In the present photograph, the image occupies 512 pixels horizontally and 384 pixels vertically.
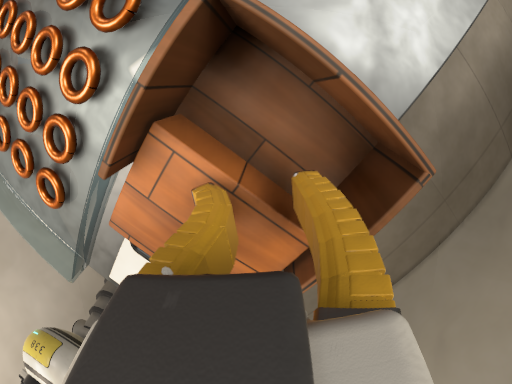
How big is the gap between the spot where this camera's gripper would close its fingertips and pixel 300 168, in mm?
65

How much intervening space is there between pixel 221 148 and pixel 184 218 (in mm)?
66

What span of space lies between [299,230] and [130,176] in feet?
0.466

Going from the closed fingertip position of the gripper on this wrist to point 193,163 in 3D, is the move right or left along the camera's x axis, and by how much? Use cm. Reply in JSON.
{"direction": "left", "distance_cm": 4.6}

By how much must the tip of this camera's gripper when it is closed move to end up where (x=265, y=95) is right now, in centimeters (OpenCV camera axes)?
(0.6, -8.5, 2.1)

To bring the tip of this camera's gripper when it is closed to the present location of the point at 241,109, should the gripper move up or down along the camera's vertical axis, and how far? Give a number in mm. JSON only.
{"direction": "up", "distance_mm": 75}

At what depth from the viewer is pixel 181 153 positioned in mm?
162

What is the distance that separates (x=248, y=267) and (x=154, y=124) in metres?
0.140

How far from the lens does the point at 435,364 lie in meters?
0.696

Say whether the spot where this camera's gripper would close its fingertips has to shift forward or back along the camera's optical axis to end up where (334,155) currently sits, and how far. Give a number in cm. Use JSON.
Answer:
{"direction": "forward", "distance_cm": 3.8}

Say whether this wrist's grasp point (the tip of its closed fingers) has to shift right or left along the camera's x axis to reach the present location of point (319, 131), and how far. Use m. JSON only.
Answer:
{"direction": "right", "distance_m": 0.054}

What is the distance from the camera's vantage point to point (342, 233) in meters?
0.090

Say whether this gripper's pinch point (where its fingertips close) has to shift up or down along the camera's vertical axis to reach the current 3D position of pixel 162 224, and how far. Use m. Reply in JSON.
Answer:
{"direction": "down", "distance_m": 0.025}

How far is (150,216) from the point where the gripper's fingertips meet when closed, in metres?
0.095

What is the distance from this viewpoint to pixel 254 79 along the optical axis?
7.29 inches

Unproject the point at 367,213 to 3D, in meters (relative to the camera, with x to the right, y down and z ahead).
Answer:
(0.079, 0.015, 0.155)

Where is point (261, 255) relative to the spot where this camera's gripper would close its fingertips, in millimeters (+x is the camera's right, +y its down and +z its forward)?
(3, 50, 24)

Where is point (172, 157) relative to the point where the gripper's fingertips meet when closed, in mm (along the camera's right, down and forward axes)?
(-62, -28, -6)

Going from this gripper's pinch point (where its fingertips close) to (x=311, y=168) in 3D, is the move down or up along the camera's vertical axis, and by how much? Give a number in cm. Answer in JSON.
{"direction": "up", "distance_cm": 2.5}

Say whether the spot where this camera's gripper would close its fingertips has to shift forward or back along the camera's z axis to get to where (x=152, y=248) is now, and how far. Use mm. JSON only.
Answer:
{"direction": "forward", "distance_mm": 33}
